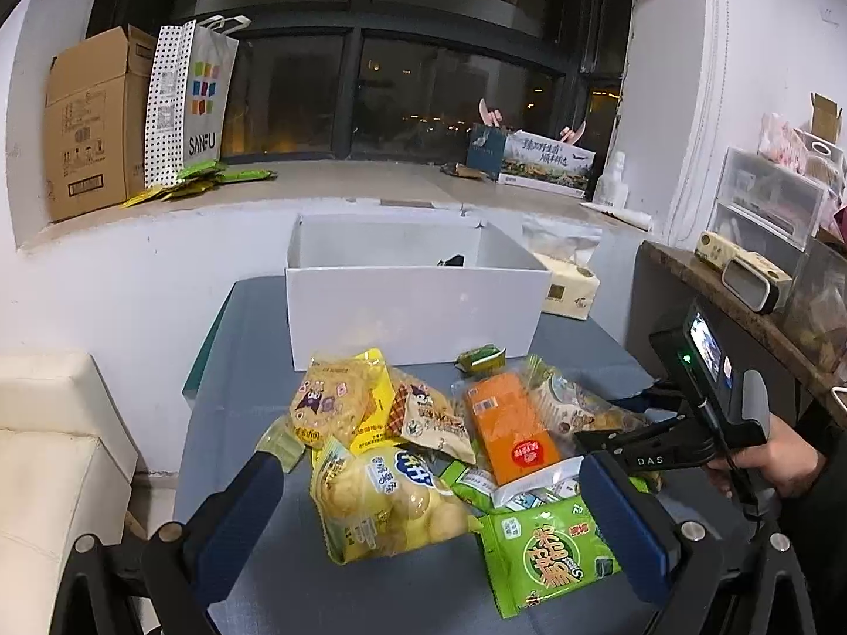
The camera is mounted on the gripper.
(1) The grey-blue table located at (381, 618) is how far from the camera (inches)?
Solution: 7.3 in
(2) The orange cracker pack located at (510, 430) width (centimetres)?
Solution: 5.8 cm
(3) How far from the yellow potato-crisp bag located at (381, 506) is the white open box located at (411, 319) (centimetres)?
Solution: 20.6 cm
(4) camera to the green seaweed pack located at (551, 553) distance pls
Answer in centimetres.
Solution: 21.3 cm
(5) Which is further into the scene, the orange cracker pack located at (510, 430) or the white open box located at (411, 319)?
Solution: The white open box
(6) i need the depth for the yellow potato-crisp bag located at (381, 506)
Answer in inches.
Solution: 8.1 in
